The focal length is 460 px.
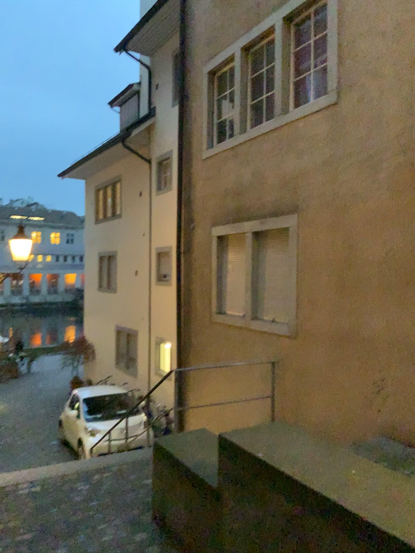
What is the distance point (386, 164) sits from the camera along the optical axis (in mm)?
4520

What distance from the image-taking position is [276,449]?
255 centimetres

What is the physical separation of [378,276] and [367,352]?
79cm

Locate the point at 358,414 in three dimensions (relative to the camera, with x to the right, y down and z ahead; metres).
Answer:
(1.59, 1.51, 4.81)

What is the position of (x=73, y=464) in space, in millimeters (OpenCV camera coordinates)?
(-1391, 2028, 4797)

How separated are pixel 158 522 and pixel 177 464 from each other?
574 millimetres

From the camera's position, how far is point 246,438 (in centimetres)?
274

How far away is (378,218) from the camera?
15.1ft

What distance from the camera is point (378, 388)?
15.0 feet

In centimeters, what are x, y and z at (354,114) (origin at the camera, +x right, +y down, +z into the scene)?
(157, -166, 488)

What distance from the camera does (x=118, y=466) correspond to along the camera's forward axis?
15.4ft

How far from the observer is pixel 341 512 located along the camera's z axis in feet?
6.59

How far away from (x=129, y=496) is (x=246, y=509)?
5.88ft

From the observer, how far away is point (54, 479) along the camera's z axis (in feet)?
14.4

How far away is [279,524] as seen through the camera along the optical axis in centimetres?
235
